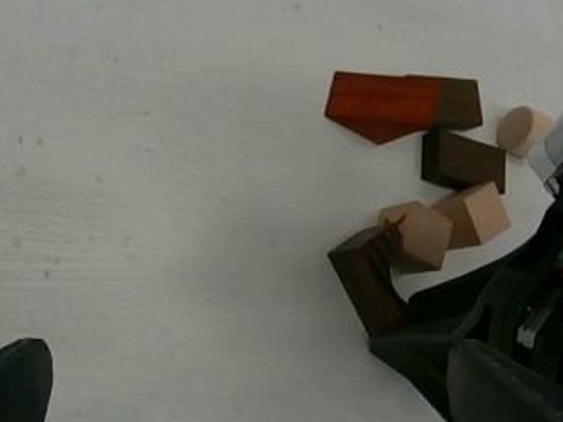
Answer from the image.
<question>Is the tan cube at pixel 424,229 more or less of a hazard to an arm working on the left side of the view than to one on the right?</question>
<answer>less</answer>
<question>Which side of the dark brown block at pixel 458,161 do I put my fingers on to slide it farther from the gripper, right or left, in the camera view?</question>
<answer>left</answer>
